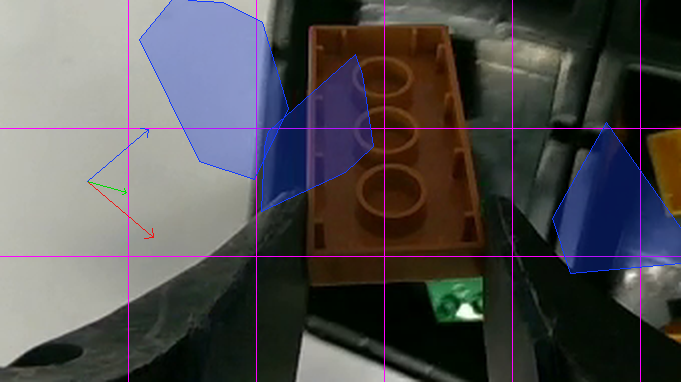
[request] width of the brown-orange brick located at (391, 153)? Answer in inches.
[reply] Around 1.2 inches across.
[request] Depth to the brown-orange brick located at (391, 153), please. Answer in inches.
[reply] The camera is 6.0 inches from the brown-orange brick located at (391, 153).
